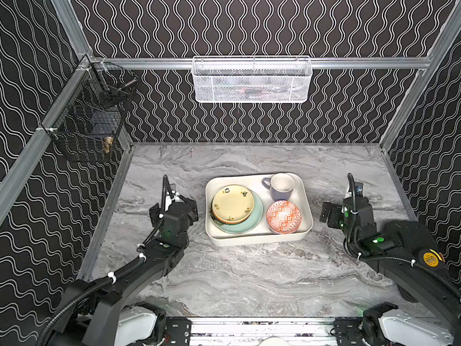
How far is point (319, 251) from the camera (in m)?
0.916
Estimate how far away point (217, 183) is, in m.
1.014
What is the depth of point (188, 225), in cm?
70.5
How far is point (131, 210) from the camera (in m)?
1.010
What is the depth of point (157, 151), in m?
1.201
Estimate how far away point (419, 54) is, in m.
0.941
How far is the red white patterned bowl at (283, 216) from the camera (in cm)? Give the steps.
Edge pixels: (271, 204), (295, 229)
Real span: about 11.7 cm
Apparent span = sqrt((295 - 271)^2 + (229 - 204)^2) = 35 px
Focal length: about 270 px
Depth = focal length * real span / apparent span = 270 * 11.7 / 35 = 90.3 cm
